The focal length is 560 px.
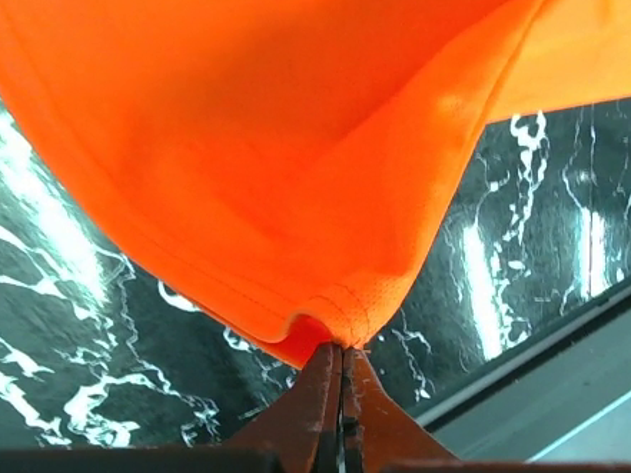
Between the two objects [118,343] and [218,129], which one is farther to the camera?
[118,343]

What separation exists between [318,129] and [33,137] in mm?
114

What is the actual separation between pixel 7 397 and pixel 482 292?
293mm

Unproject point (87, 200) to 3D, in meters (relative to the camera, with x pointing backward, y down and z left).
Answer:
(-0.225, -0.014, 0.089)

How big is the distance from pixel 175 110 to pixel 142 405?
0.553ft

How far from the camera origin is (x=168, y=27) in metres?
0.226

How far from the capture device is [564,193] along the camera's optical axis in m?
0.375

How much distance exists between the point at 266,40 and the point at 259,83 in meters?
0.017

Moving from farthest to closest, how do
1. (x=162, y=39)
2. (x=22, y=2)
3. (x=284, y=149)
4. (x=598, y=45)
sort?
(x=598, y=45) → (x=284, y=149) → (x=162, y=39) → (x=22, y=2)

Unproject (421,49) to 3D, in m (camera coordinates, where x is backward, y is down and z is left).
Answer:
(-0.253, -0.083, -0.047)

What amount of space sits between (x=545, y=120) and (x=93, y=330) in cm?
28.4

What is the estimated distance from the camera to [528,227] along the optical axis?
37.5 cm

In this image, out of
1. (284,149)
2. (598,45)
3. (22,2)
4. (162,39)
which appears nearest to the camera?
(22,2)

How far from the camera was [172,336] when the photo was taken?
0.300 meters

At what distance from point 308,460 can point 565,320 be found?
42.6 centimetres

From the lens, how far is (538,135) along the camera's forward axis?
342mm

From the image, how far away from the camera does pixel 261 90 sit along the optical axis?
0.806ft

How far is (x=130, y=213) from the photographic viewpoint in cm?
22.2

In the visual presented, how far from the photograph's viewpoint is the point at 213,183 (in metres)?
0.237

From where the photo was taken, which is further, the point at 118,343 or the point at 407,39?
the point at 118,343

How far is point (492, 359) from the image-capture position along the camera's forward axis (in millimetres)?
424

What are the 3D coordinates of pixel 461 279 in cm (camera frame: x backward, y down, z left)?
(-37.1, 2.9, -9.9)

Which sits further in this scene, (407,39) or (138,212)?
(407,39)
